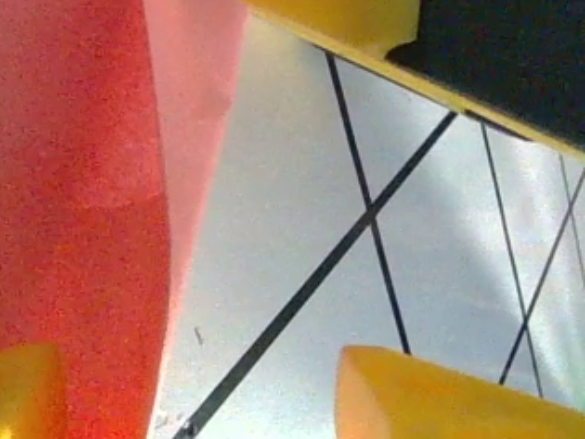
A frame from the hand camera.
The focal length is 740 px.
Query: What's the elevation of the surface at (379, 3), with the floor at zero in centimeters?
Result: 5.7 cm.
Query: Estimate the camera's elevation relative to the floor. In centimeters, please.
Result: 8.9 cm.
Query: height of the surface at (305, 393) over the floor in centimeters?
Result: 0.0 cm.
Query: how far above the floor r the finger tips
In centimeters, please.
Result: 2.8 cm.
